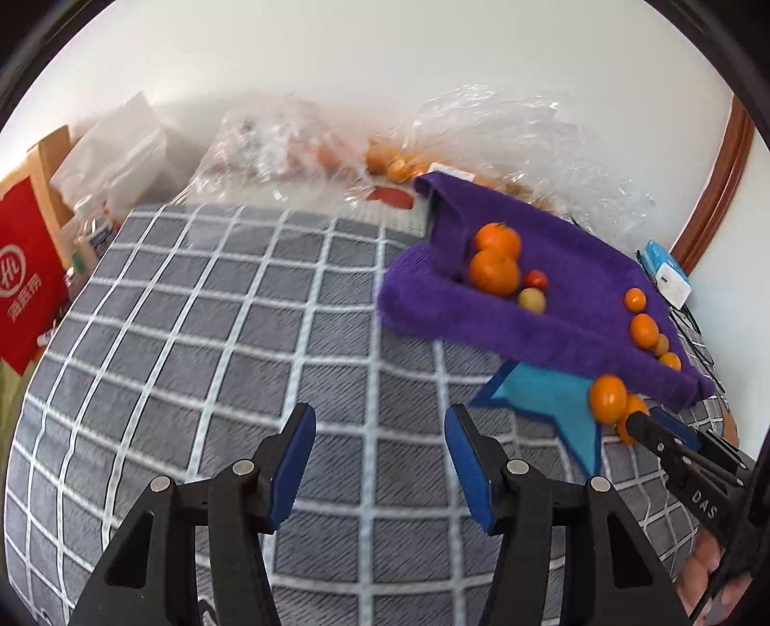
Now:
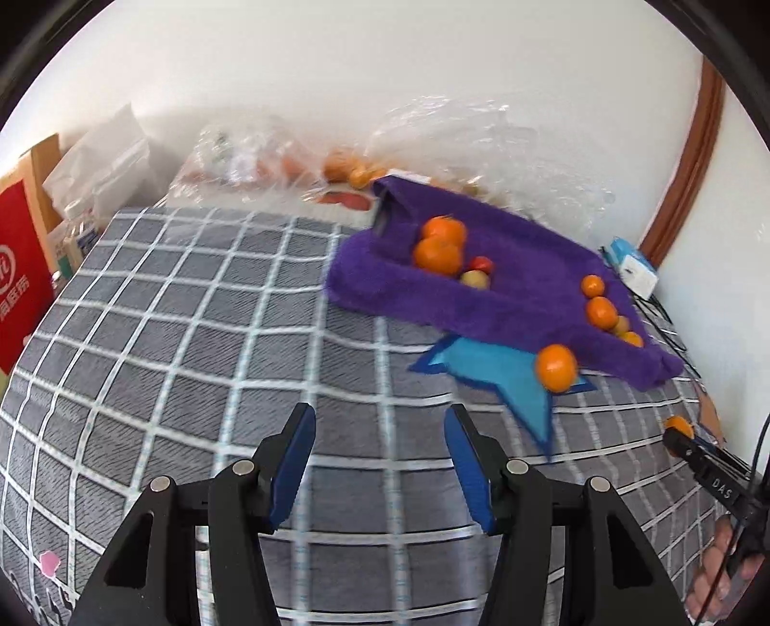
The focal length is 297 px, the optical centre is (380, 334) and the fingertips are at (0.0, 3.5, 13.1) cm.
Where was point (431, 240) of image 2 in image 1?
[487, 253]
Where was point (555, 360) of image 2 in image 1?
[608, 393]
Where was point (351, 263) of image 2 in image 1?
[406, 281]
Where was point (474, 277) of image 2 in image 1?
[532, 296]
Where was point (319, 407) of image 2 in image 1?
[382, 453]
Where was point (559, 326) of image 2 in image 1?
[610, 353]
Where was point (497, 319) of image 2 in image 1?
[557, 347]
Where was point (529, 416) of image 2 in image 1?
[580, 448]
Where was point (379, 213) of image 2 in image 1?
[429, 218]
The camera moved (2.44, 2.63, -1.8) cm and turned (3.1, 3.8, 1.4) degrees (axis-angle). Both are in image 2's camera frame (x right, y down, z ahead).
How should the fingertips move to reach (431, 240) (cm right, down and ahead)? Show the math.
Match in image 1: (487, 253)
Lens distortion: too large to triangulate
Depth ≈ 23.1 cm
Right of the camera ≈ 4.2 cm
Down from the camera ≈ -7.7 cm
Offset = (right, down, depth) − fingertips = (4.2, -7.7, 23.1) − (0.0, 3.5, 13.1) = (4.2, -11.2, 10.0) cm
Between the fingers? no
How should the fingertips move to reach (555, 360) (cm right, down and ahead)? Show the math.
Match in image 1: (608, 393)
Lens distortion: too large to triangulate
Depth ≈ 18.5 cm
Right of the camera ≈ 12.5 cm
Down from the camera ≈ 1.8 cm
Offset = (right, down, depth) − fingertips = (12.5, 1.8, 18.5) − (0.0, 3.5, 13.1) = (12.5, -1.7, 5.4) cm
Between the fingers? no
